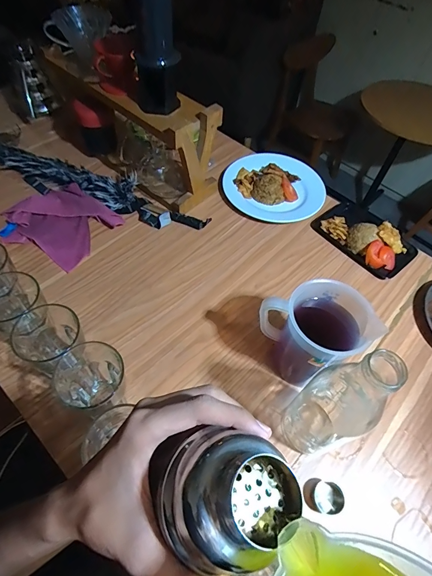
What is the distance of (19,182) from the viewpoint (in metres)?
0.803

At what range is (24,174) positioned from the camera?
2.631ft

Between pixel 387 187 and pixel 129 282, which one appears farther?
pixel 387 187

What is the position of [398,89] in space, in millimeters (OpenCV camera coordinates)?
(958, -1041, 1737)

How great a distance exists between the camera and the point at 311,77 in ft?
7.569

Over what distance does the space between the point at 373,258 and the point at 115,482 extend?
66.9 centimetres

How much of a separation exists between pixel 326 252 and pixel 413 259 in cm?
19.3

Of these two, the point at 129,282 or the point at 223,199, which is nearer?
the point at 129,282

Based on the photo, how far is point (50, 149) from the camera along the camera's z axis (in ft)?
2.886

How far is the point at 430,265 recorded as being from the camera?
74.1 cm

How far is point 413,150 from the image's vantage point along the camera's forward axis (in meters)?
2.113

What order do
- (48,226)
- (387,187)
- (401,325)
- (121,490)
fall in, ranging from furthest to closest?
(387,187) → (48,226) → (401,325) → (121,490)

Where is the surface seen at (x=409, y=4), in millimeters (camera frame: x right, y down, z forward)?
(1027, -1499, 1751)

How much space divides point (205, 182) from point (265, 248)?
0.221 m

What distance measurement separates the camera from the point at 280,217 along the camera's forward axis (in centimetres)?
80.1

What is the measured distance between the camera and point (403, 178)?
89.38 inches

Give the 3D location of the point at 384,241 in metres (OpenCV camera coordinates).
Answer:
(0.365, -0.100, 0.716)

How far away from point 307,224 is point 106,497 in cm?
71.0

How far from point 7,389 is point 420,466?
659mm

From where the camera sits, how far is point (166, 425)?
213 millimetres

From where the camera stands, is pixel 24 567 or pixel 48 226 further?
pixel 48 226

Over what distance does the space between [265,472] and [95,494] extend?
0.114 metres

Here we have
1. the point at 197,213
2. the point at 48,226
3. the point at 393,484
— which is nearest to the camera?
the point at 393,484
